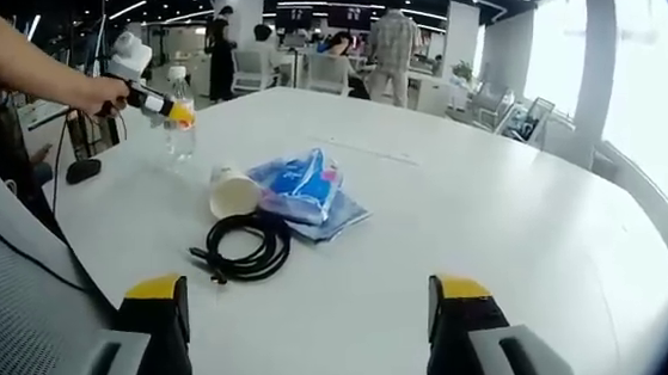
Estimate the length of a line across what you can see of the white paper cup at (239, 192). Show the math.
Physical size ≈ 7.3 cm
Opposite edges: (210, 192), (261, 192)
Apparent size = 261 - 210 = 51 px
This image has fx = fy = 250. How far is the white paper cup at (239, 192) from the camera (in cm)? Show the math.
Distance from the camera = focal length × physical size / apparent size = 250 × 7.3 / 51 = 35.8 cm
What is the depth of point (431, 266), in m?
0.287
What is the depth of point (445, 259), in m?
0.298
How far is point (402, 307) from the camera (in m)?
0.235
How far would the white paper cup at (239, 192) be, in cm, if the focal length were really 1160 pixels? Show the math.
Distance from the camera = focal length × physical size / apparent size = 1160 × 7.3 / 51 = 166.0 cm
